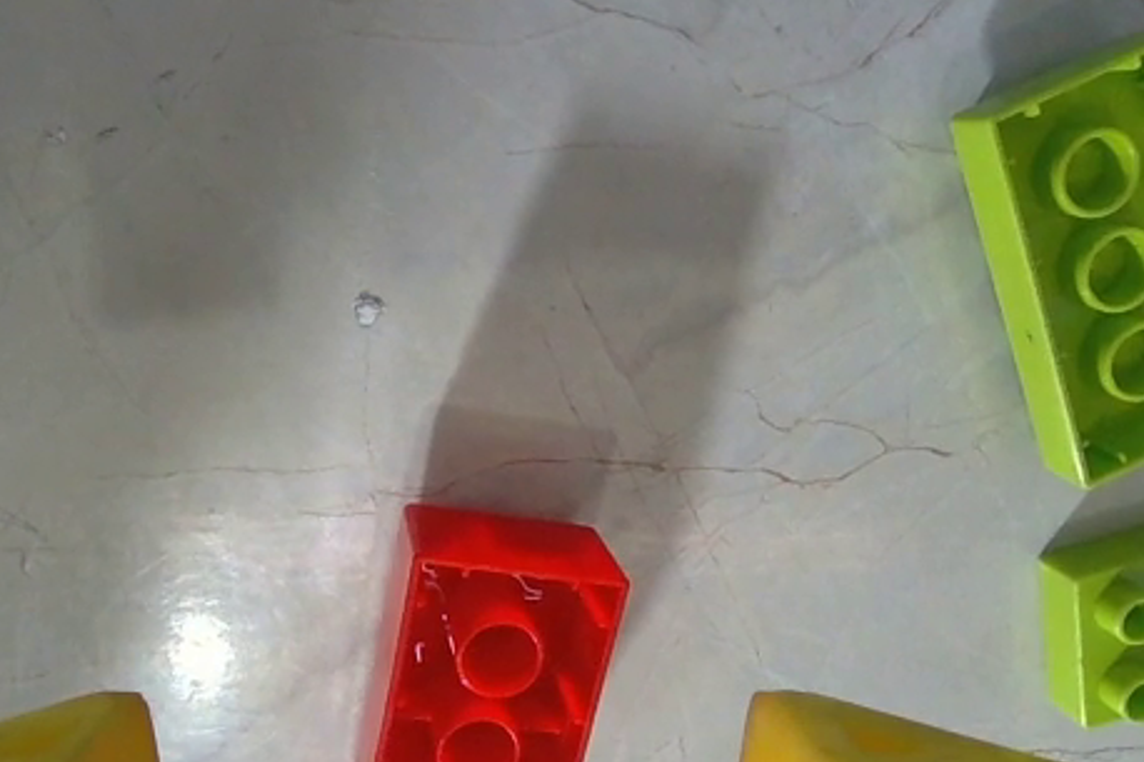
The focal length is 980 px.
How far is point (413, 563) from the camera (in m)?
0.136
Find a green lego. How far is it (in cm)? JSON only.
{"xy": [1090, 183], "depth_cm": 14.7}
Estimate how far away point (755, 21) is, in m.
0.145
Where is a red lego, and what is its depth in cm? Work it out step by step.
Location: (508, 623)
Edge pixels: (384, 712), (586, 744)
Span in pixels = sqrt((586 - 384)^2 + (744 - 712)^2) = 205 px
True span: about 3.1 cm
Depth = focal length * true span / span in pixels = 980 * 3.1 / 205 = 14.8 cm
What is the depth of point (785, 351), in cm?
15.9
